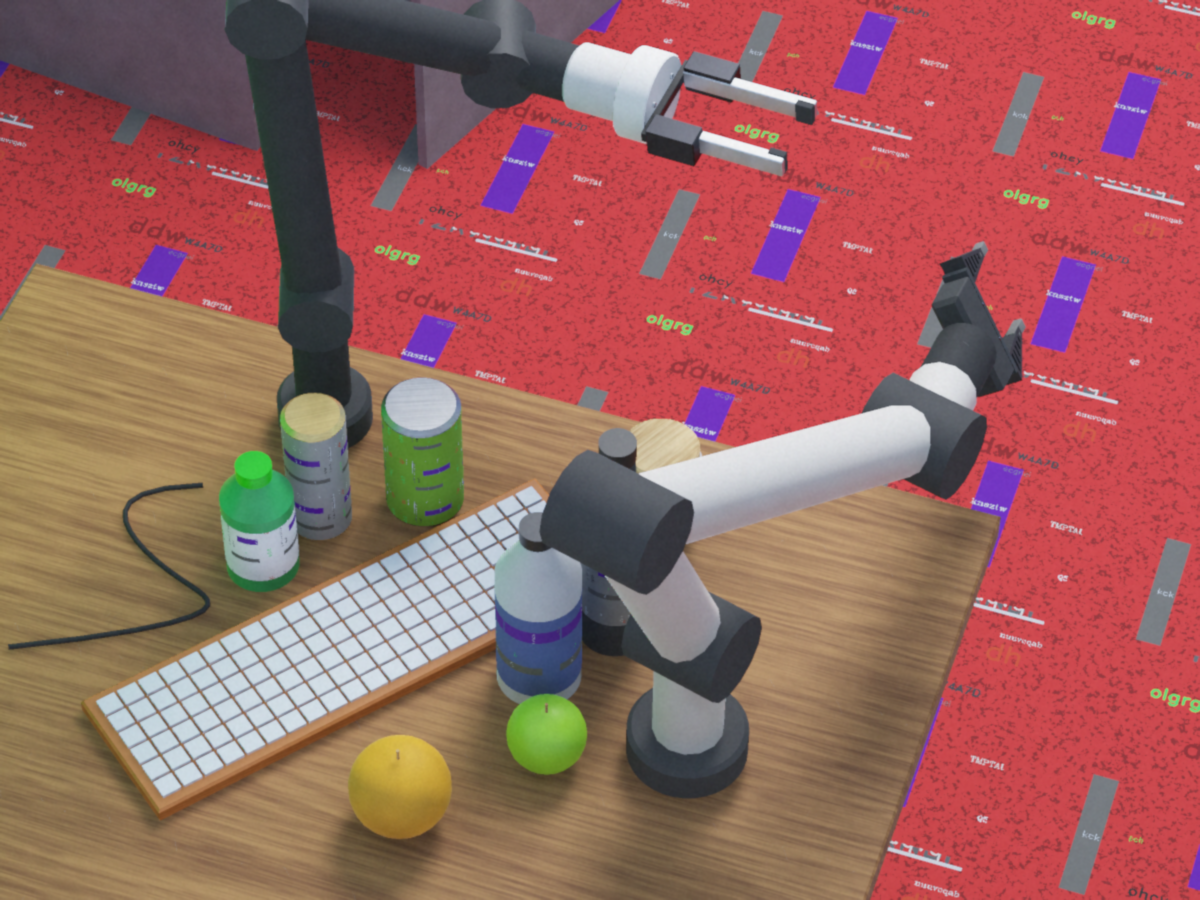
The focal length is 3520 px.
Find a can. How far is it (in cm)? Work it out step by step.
Position in the image: (317, 465)
Opposite edges: (285, 469), (348, 464)
Size in pixels = sqrt((348 - 285)^2 + (469 - 464)^2) = 63 px
True size: about 5.2 cm
Depth = focal length * true size / size in pixels = 3520 * 5.2 / 63 = 290.5 cm
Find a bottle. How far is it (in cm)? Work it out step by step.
Position in the image: (537, 617)
Opposite edges: (495, 608), (581, 608)
Size in pixels = 581 - 495 = 86 px
True size: about 6.8 cm
Depth = focal length * true size / size in pixels = 3520 * 6.8 / 86 = 278.3 cm
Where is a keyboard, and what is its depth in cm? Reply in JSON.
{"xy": [312, 660], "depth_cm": 285.2}
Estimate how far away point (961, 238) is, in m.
4.360
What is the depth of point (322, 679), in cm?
284.0
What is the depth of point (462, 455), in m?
2.940
